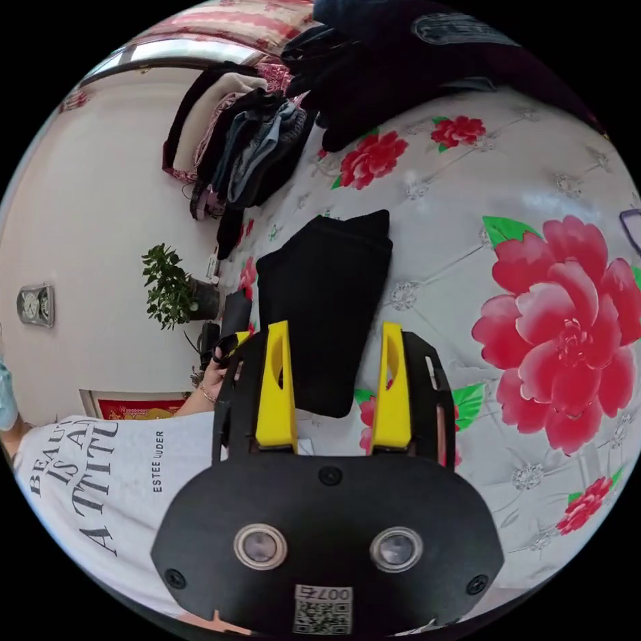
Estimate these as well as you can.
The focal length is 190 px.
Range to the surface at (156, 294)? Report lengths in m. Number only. 0.779
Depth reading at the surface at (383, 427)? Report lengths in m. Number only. 0.061
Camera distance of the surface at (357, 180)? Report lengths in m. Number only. 0.288
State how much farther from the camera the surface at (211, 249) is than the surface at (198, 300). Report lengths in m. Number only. 0.390
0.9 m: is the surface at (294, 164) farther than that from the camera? no
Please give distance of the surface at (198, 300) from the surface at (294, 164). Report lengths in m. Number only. 0.743
